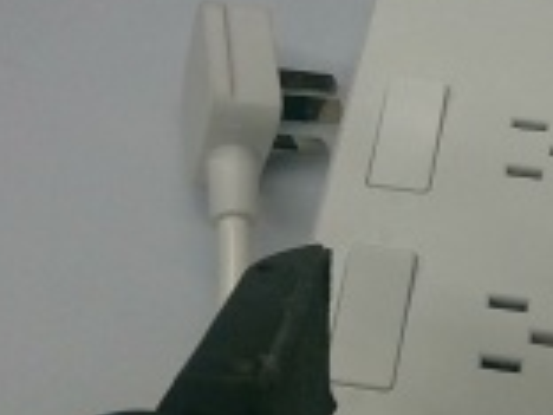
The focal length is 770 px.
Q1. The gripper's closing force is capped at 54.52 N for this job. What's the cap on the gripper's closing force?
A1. 54.52 N

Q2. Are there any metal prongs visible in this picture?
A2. Yes, metal prongs can be seen.

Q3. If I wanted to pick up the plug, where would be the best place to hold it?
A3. By its plastic body, not the prongs.

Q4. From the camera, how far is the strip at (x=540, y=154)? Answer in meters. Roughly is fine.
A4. 0.16

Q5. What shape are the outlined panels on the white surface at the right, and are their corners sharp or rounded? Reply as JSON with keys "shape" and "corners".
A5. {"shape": "rectangle", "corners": "rounded"}

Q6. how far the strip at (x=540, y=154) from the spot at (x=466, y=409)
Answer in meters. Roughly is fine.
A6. 0.06

